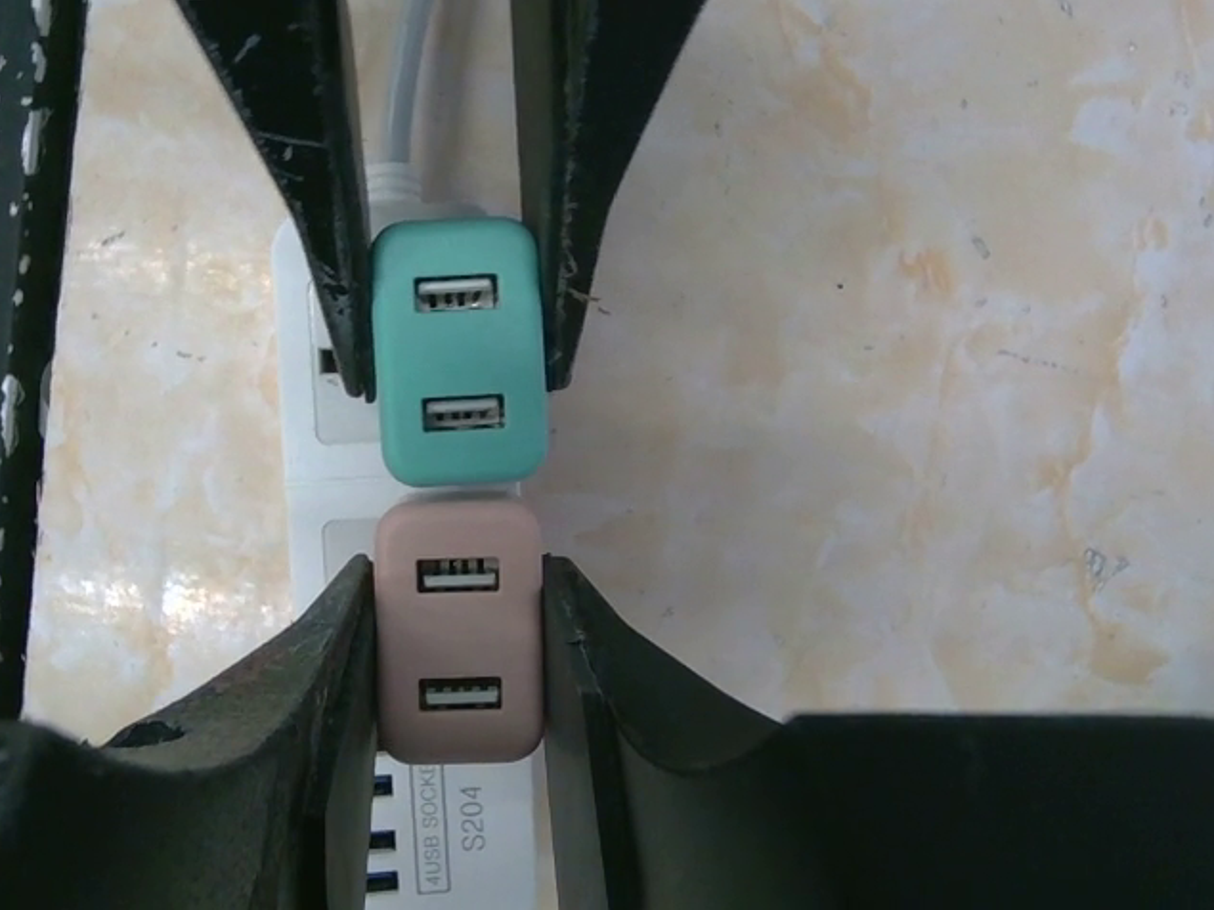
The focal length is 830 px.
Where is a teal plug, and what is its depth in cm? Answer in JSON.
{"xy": [459, 373], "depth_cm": 12.2}
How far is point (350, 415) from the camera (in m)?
0.167
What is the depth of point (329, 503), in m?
0.167
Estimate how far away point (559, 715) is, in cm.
9.1
